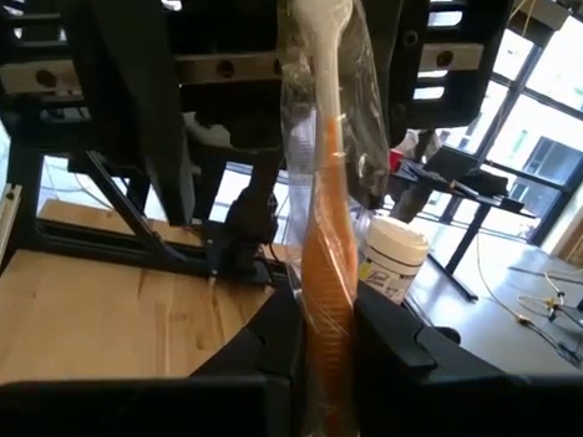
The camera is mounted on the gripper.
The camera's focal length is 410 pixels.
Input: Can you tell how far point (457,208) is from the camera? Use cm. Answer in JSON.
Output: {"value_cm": 405.7}
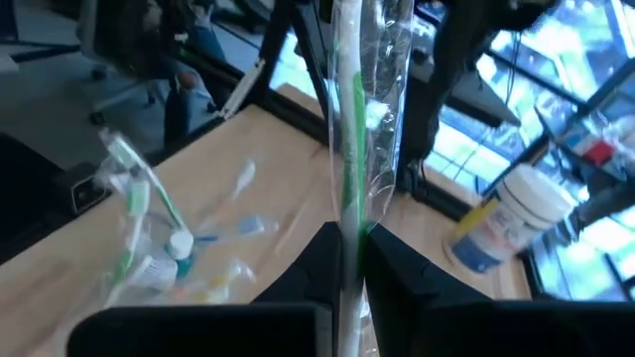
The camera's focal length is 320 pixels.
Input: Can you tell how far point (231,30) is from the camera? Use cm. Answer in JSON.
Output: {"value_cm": 306.8}
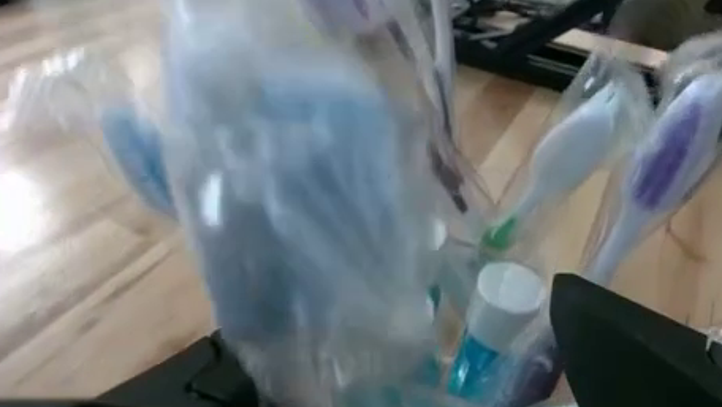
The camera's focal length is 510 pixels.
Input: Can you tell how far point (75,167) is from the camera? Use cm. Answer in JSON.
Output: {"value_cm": 36.0}
